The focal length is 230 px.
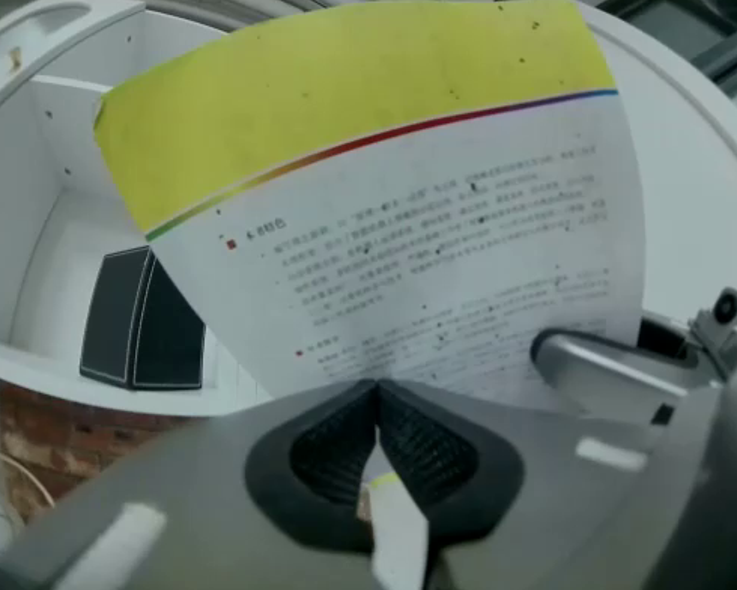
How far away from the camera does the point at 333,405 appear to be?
0.083 metres

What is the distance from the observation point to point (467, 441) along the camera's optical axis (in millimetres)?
55

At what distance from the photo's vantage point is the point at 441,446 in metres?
0.066

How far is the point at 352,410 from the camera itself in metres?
0.089

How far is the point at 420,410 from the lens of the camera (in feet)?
0.253

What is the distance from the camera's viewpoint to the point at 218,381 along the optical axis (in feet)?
0.539

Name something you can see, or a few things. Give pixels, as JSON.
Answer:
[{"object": "yellow-and-white cover", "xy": [381, 215]}]

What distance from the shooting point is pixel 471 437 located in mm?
56

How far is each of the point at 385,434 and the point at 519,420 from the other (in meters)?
0.065

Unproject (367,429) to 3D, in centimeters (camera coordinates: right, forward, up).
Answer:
(-0.1, 10.4, -6.6)

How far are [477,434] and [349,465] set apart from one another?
61 mm

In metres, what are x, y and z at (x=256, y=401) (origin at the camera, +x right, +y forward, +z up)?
(-0.094, 0.176, -0.091)

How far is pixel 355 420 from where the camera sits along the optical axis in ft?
0.302
